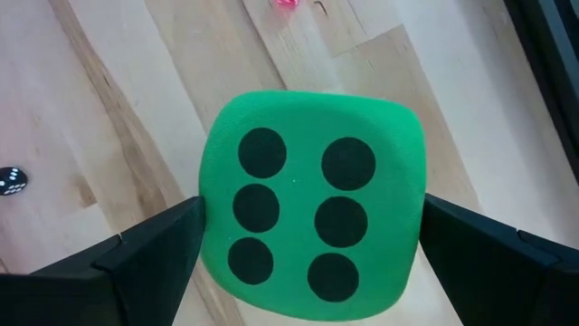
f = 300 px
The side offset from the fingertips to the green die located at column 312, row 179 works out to 2 millimeters to the left.
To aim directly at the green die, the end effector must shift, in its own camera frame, up.
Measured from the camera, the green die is 99 millimeters away.
